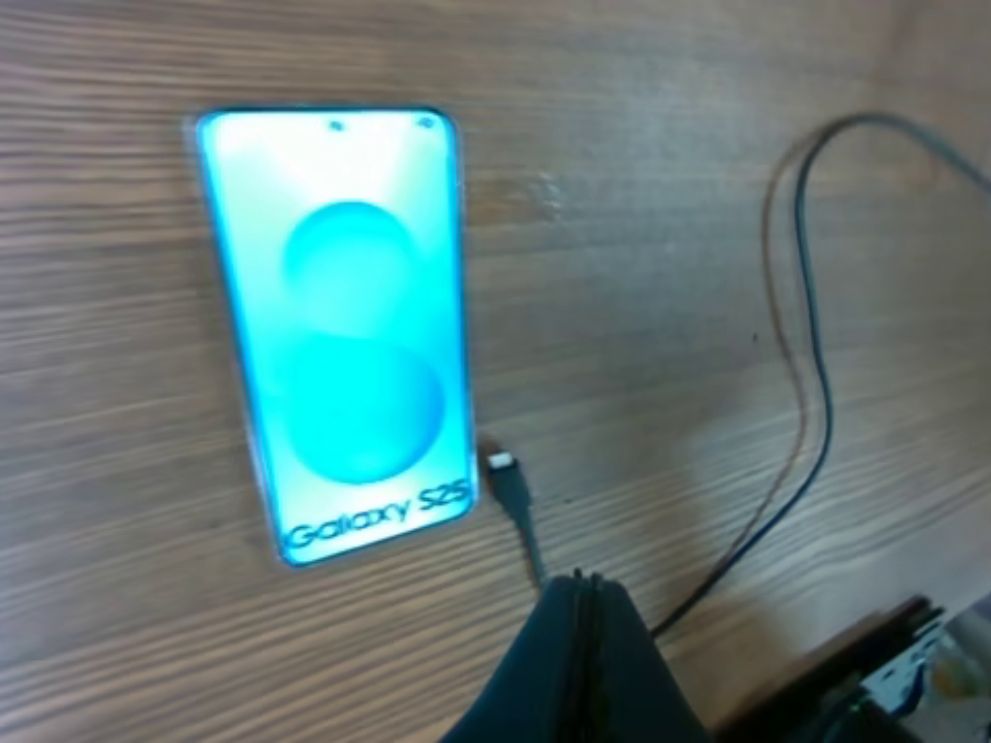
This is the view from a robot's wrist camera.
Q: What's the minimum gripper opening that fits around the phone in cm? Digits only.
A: 6.8
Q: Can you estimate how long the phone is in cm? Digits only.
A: 14.0
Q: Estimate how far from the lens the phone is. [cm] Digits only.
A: 18.8
